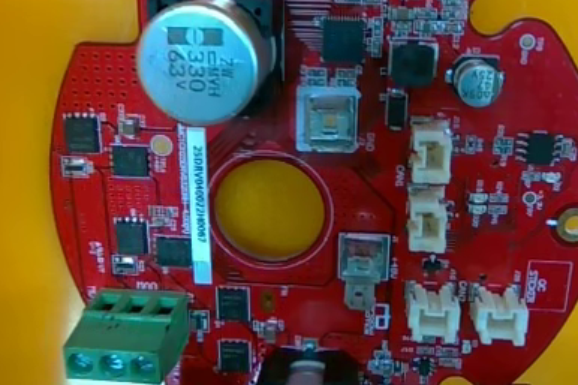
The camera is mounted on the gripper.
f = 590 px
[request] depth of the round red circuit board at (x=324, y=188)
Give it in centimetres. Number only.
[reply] 9.5
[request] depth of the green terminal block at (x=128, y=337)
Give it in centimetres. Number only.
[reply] 9.2
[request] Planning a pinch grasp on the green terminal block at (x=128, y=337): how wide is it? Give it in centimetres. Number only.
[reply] 1.8
